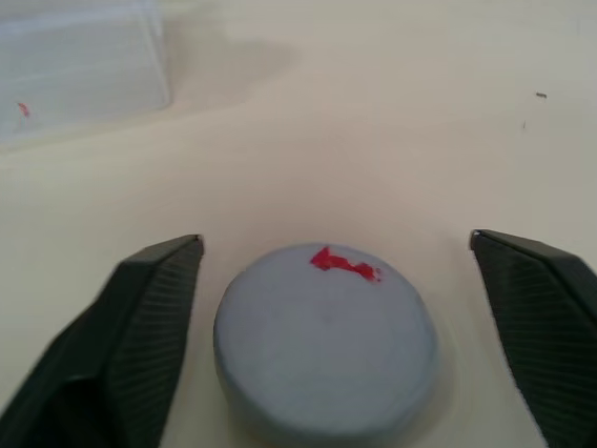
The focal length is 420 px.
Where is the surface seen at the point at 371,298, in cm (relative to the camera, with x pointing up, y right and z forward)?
(-1.5, 1.5, 8.4)

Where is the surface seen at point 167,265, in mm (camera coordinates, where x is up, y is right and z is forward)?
(-8, -24, 78)

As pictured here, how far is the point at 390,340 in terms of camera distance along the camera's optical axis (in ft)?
0.258

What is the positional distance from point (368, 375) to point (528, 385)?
30 mm

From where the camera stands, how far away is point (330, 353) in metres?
0.077

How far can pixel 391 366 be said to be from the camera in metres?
0.075

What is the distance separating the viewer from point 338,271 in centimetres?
8.5

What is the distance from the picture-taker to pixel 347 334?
7.9 cm

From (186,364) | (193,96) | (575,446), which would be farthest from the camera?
(193,96)

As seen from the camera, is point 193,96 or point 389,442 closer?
point 389,442

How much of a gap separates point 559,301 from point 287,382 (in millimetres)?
48

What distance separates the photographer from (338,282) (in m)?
0.083

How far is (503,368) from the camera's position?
90 millimetres

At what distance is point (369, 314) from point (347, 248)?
15 mm

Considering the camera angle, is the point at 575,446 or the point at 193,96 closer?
the point at 575,446

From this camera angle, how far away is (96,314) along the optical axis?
0.062 m

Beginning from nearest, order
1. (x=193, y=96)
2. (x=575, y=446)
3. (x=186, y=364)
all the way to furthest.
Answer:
(x=575, y=446)
(x=186, y=364)
(x=193, y=96)

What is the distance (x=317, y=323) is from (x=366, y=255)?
1.9 cm

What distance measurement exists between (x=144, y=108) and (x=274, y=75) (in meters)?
0.059

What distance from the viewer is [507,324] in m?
0.081

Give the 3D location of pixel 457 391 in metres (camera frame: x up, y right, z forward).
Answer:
(-0.036, 0.034, 0.089)

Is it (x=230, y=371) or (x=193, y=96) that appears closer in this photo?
(x=230, y=371)

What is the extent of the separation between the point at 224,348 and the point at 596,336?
0.195 ft
